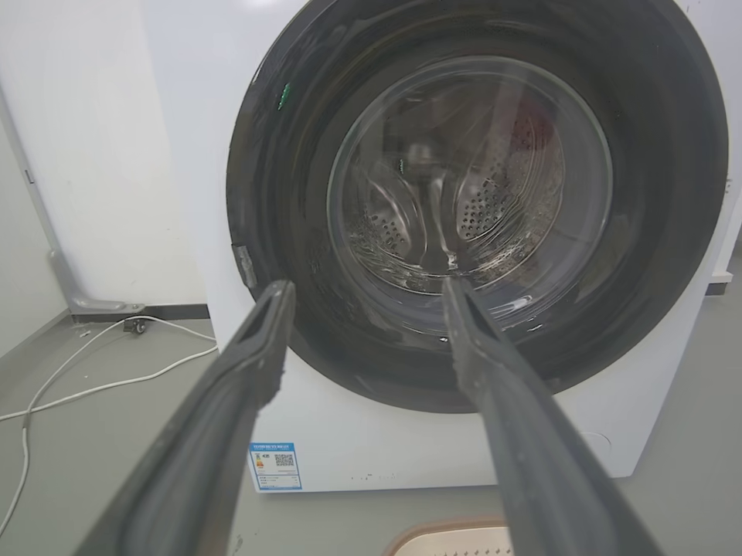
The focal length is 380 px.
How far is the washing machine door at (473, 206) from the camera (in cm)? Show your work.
Real span ≈ 48.5 cm
Opposite edges: (227, 206), (719, 206)
Apparent span = 719 − 227 = 492 px
Depth = focal length × real span / apparent span = 380 × 48.5 / 492 = 37.5 cm
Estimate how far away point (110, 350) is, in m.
1.020
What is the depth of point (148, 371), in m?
0.942
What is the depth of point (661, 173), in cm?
36.0
